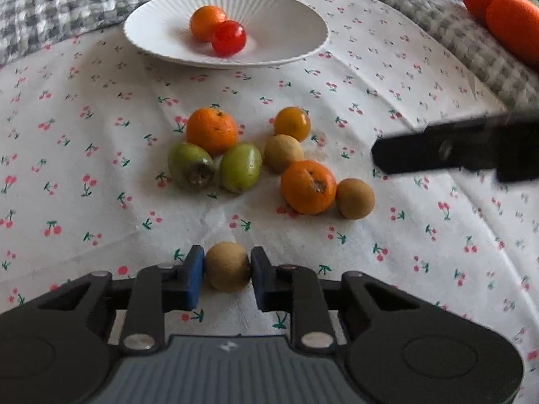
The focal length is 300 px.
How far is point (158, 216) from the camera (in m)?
0.186
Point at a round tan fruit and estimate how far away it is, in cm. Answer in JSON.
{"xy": [226, 259], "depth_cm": 13.5}
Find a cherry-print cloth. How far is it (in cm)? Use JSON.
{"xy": [41, 181], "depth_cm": 20.1}
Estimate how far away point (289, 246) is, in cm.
17.8
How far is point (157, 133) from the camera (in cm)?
23.2
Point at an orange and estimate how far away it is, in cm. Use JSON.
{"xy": [307, 182], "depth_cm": 17.9}
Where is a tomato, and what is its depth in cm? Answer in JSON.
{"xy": [228, 38], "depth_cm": 27.5}
